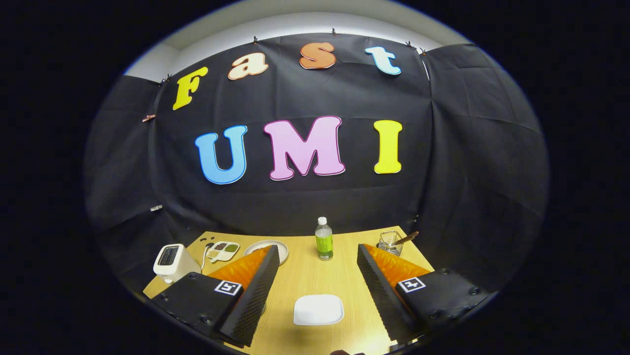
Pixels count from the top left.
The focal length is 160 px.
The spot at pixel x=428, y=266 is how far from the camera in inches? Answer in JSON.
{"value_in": 16.4}
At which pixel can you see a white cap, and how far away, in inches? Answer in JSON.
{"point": [322, 221], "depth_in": 21.6}
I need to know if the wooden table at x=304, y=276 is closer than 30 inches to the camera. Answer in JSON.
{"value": true}
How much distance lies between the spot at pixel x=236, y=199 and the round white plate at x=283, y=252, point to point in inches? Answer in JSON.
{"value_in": 16.4}
